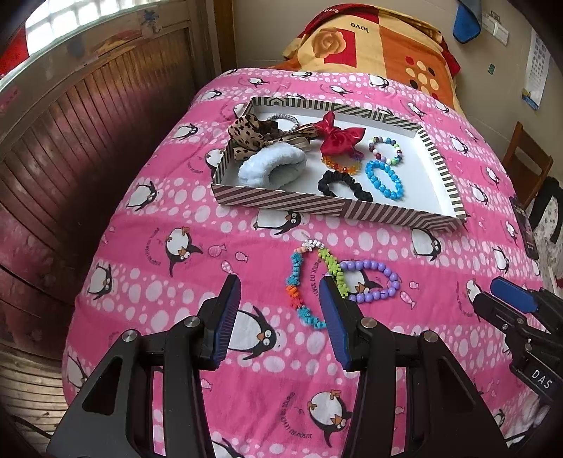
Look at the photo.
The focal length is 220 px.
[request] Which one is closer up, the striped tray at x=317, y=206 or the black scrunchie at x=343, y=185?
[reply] Of the two, the striped tray at x=317, y=206 and the black scrunchie at x=343, y=185, the one nearest the camera is the striped tray.
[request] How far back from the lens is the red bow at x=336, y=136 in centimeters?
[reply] The z-distance from the camera to the red bow at x=336, y=136 is 29.2 centimeters.
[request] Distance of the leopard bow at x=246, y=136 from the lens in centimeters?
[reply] Looking through the camera, the leopard bow at x=246, y=136 is about 25.1 centimeters away.
